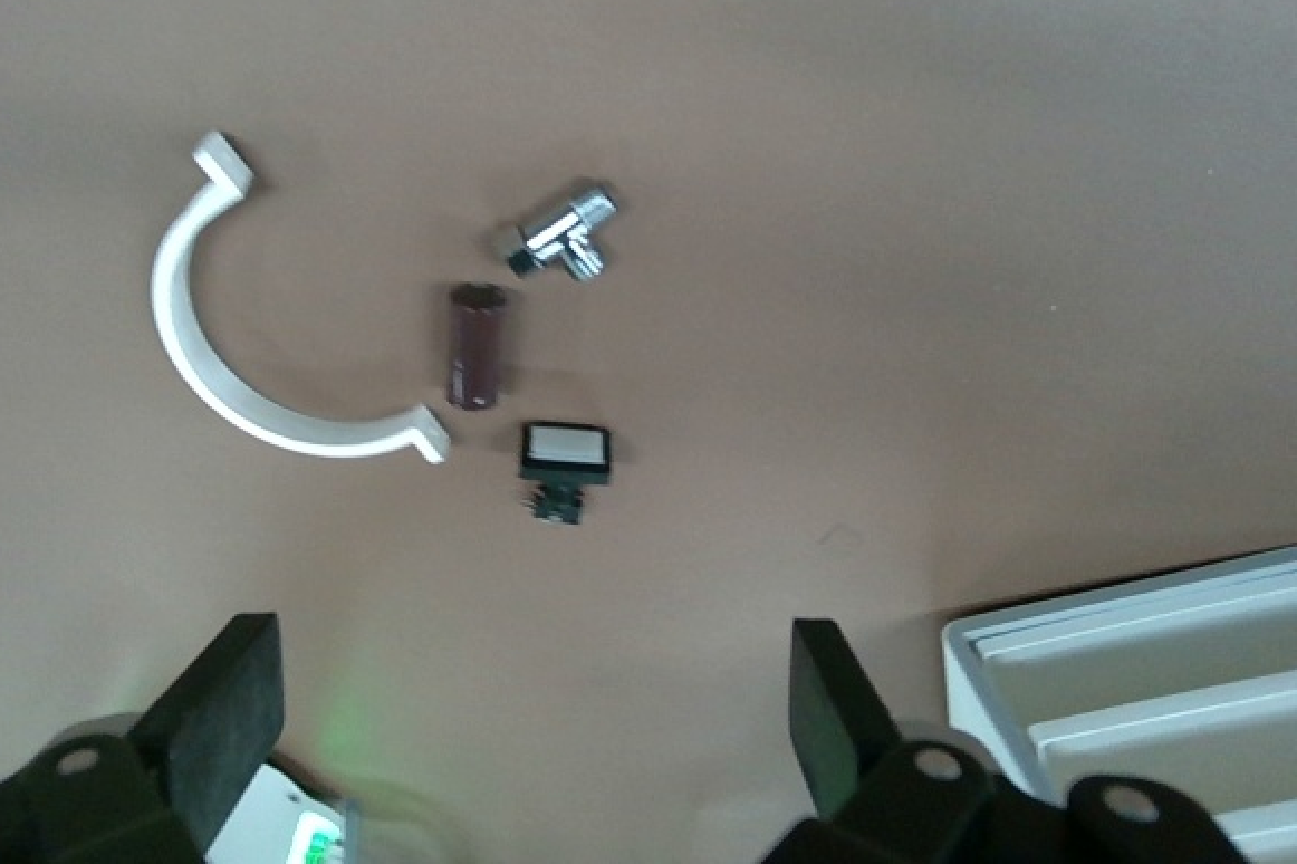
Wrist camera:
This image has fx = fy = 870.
If this photo were flipped left to right, would the brown cylinder at pixel (476, 347) appear to the right or left of the white curved clamp?
Left.

If you crop this photo from the top edge downward, is the white curved clamp the last of the two to be cut away, compared with the metal valve?
Yes.

Which way should the white curved clamp slide to reach the farther side edge of the photo, right or left?
Right.

